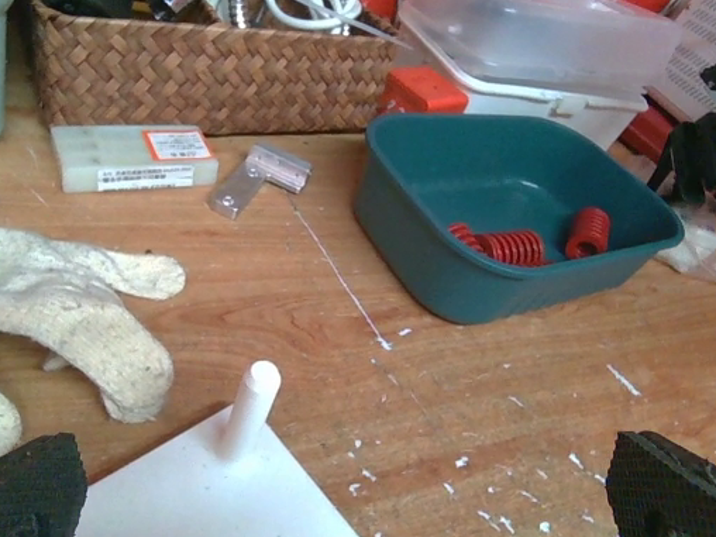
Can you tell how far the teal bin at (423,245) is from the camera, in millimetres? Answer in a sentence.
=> Along the camera's viewing axis, the teal bin at (423,245) is 329 millimetres out.
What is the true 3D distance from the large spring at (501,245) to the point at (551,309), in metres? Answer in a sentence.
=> The straight-line distance between the large spring at (501,245) and the point at (551,309) is 0.064 metres.
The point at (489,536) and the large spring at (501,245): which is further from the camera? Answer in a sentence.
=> Of the two, the point at (489,536) and the large spring at (501,245), the farther is the large spring at (501,245).
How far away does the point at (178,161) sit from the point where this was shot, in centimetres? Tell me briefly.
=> The point at (178,161) sits 35.5 centimetres from the camera.
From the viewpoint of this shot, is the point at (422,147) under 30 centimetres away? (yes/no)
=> no
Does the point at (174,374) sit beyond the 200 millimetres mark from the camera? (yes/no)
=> yes
